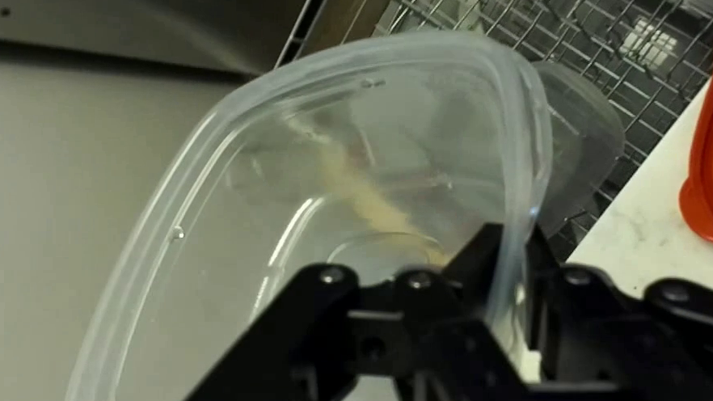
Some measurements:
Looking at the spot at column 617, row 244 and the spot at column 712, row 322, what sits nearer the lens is the spot at column 712, row 322.
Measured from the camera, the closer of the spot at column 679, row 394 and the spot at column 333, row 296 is the spot at column 679, row 394.
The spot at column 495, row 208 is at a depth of 0.213 m.
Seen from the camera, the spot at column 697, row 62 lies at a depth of 0.574 m.
